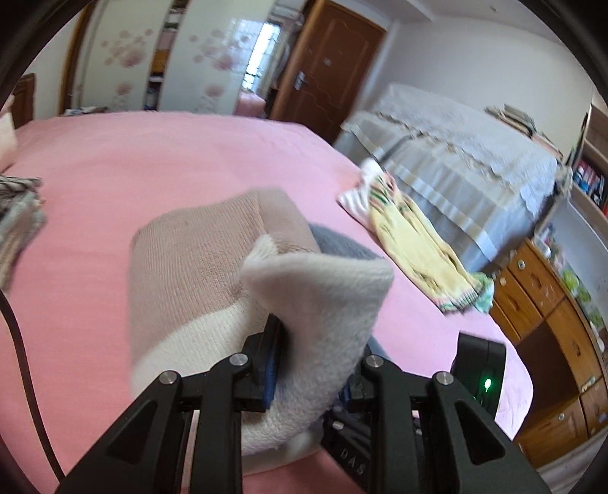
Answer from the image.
Point to a pink bedspread, then give the depth in m.
Answer: (114, 160), 0.44 m
How much distance separates the camera from pixel (263, 73), in m?
Answer: 2.21 m
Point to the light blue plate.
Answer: I don't see a light blue plate.
